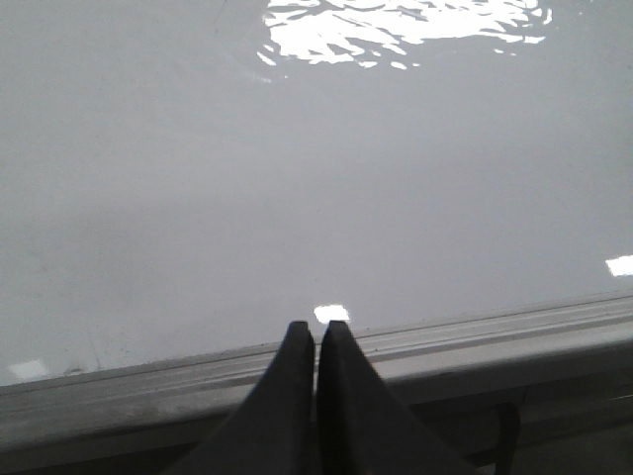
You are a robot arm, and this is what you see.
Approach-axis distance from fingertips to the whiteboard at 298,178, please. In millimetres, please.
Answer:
72 millimetres
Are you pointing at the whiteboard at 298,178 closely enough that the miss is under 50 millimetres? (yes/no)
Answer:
yes
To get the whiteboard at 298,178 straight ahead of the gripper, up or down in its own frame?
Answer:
up
